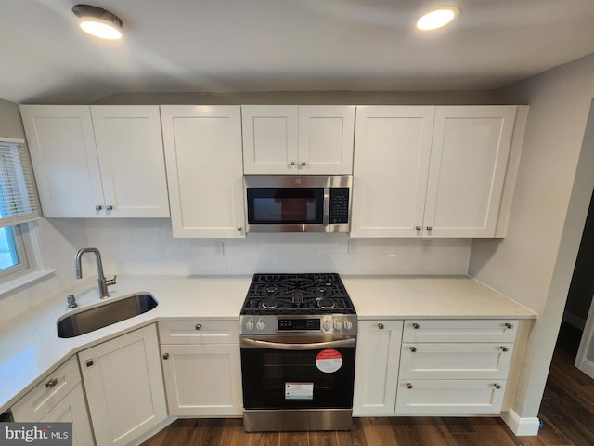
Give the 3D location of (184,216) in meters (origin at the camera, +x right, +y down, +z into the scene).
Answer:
(-0.81, -0.04, 1.70)

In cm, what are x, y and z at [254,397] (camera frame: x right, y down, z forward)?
(-28, 117, 159)

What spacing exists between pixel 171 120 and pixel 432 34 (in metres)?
1.53

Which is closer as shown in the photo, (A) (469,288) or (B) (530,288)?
(B) (530,288)

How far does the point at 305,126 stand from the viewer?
5.08 feet

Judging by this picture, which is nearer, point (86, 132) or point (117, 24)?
point (117, 24)

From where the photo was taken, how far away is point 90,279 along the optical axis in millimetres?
2000

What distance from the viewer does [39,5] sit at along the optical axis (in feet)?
2.85

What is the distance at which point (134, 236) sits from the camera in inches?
79.0

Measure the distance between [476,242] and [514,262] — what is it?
354mm

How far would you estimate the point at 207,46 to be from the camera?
117cm

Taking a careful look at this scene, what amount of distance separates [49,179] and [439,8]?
239cm

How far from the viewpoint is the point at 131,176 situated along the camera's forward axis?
1635 mm

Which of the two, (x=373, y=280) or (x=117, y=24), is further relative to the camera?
(x=373, y=280)

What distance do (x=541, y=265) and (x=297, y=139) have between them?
5.65ft

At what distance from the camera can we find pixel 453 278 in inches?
80.5

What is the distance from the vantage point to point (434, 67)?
55.2 inches

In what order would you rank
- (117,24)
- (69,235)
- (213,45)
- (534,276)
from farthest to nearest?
(69,235), (534,276), (213,45), (117,24)

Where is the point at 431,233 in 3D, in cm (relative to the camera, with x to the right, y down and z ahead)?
(97, 8, 172)

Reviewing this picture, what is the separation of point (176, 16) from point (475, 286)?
2519mm

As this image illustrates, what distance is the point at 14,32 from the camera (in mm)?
1028

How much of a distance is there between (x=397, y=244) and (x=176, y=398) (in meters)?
2.02

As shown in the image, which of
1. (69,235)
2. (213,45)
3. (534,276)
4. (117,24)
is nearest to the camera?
(117,24)
